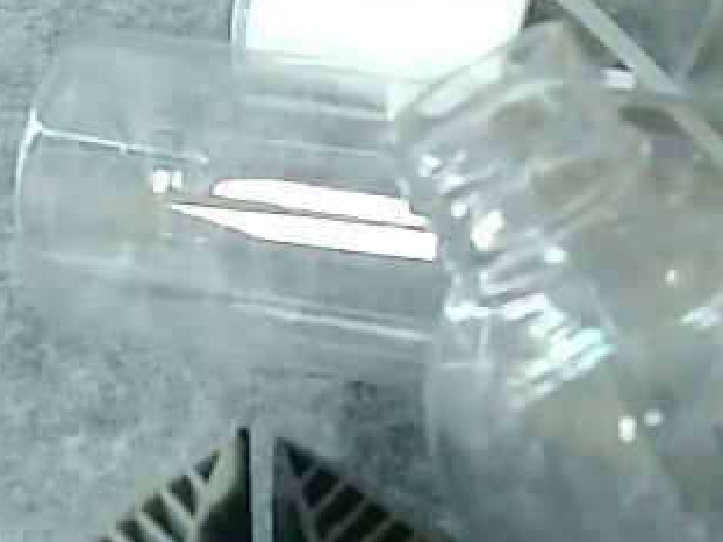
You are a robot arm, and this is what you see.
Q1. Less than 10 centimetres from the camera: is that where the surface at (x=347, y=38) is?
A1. No

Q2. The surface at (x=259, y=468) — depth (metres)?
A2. Maybe 0.156 metres.

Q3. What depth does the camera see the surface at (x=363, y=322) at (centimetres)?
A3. 15.2 centimetres.

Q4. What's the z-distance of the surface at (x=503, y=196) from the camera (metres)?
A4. 0.133 metres or so.

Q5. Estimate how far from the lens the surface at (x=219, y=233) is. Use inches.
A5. The camera is 6.0 inches from the surface at (x=219, y=233).

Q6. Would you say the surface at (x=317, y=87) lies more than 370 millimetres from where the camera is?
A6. No

